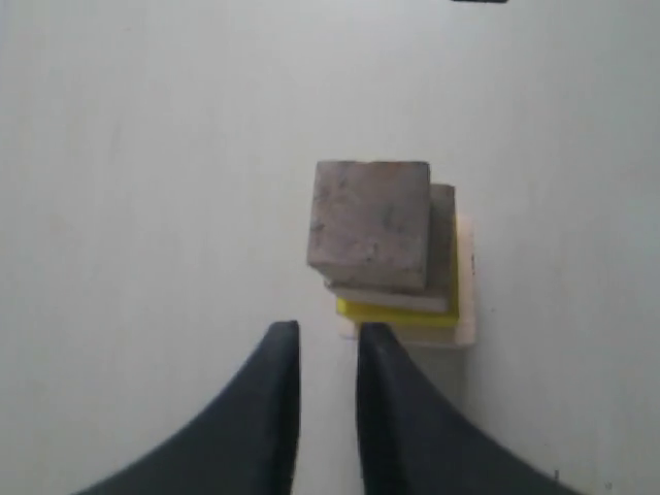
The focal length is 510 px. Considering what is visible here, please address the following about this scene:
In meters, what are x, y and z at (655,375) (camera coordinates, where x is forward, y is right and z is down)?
(0.339, 0.216, 0.100)

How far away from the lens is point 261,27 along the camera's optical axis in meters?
0.467

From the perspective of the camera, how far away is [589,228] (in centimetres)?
37.0

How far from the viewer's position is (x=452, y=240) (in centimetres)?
19.8

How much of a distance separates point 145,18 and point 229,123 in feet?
0.486

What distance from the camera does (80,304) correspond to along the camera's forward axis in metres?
0.428

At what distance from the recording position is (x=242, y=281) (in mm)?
408

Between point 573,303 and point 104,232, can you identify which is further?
point 104,232

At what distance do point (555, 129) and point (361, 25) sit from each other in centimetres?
18.7

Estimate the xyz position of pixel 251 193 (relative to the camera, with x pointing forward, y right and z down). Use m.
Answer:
(0.426, -0.064, -0.026)

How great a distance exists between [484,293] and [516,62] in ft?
0.625

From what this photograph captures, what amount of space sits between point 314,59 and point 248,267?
0.192 m

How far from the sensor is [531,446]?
341mm

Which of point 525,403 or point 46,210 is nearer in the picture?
point 525,403

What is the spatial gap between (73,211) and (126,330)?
0.120m

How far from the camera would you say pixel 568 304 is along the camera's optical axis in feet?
1.180

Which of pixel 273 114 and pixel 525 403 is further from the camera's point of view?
pixel 273 114

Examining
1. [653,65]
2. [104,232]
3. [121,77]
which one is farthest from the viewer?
[121,77]

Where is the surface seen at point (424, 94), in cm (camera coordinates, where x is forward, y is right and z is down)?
(42.2, 8.0, -10.8)

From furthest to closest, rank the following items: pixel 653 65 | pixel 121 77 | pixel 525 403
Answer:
pixel 121 77, pixel 653 65, pixel 525 403

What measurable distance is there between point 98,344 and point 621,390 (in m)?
0.389

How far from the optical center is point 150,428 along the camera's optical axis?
1.285ft

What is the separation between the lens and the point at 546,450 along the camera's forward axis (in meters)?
0.339
